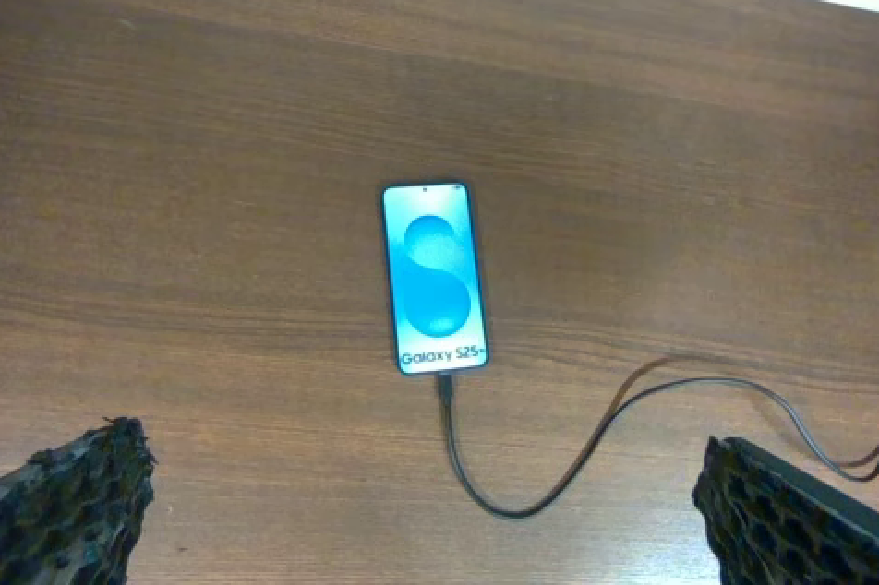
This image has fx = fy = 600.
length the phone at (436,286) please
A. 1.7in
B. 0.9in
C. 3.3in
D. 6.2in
D. 6.2in
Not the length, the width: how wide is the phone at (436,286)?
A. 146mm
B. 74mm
B. 74mm
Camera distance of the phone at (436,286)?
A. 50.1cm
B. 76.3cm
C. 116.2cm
A. 50.1cm
